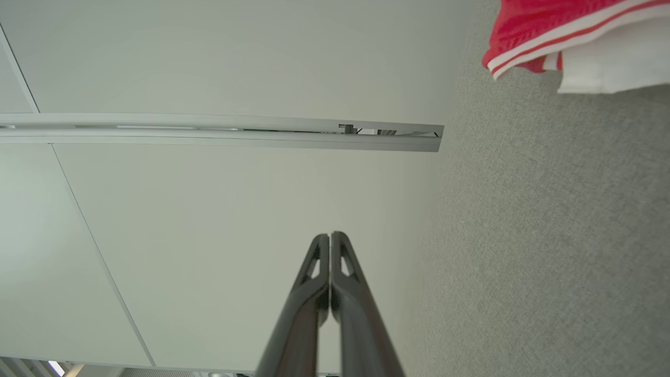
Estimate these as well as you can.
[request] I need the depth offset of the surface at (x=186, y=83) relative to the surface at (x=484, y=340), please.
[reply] The extra depth of the surface at (x=186, y=83) over the surface at (x=484, y=340) is 413 millimetres.
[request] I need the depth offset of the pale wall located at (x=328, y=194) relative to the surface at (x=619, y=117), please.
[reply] The extra depth of the pale wall located at (x=328, y=194) over the surface at (x=619, y=117) is 596 millimetres.
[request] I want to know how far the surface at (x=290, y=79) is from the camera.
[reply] The distance between the lens and the surface at (x=290, y=79) is 639 millimetres.
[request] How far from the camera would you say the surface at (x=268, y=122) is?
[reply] Relative to the camera, the surface at (x=268, y=122) sits at a depth of 668 millimetres.
